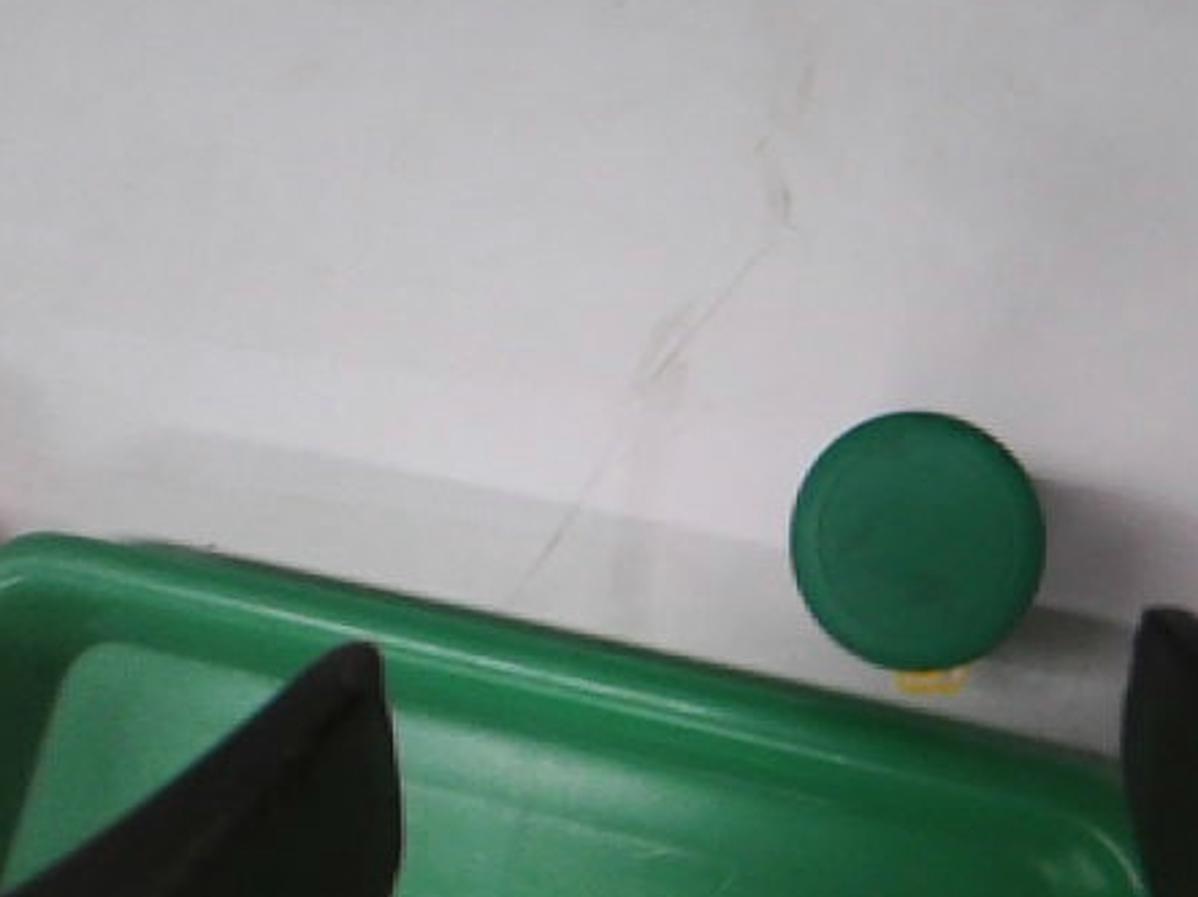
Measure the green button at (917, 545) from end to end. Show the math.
Real size ≈ 3.8 cm
Opposite edges: (917, 413), (917, 668)
Size in the image = 668 - 413 = 255 px
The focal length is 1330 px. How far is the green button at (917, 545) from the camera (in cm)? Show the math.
Depth = focal length * real size / size in the image = 1330 * 3.8 / 255 = 19.8 cm
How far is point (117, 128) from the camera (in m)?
0.31
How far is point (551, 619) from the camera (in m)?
0.28
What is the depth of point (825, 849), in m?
0.27
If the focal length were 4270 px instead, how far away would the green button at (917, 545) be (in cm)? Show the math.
Depth = focal length * real size / size in the image = 4270 * 3.8 / 255 = 63.6 cm
